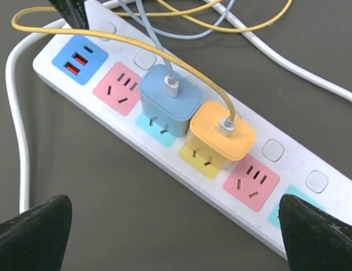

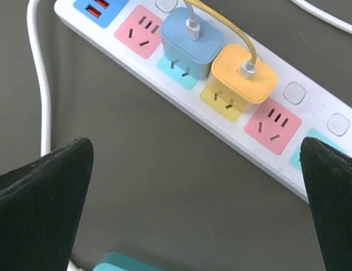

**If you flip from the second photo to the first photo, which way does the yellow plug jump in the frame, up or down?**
Down

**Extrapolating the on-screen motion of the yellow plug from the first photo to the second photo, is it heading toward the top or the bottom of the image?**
The top

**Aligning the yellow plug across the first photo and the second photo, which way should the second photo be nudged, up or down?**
Down

